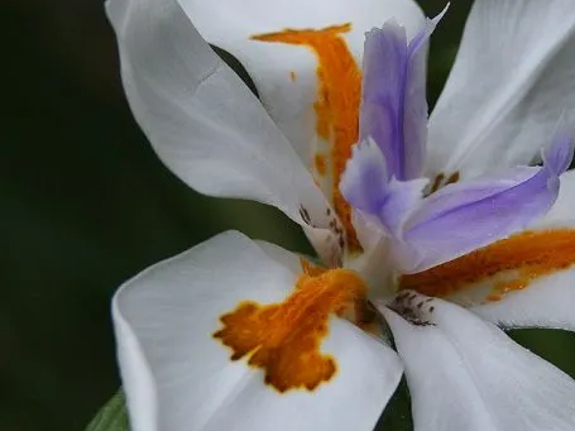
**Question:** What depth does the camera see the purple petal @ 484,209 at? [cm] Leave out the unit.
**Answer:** 19.5

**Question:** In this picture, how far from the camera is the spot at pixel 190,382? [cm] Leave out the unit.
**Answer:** 17.7

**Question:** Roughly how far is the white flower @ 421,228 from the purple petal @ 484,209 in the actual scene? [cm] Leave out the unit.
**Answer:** 0.7

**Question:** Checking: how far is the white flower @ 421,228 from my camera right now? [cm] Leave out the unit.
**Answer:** 19.7

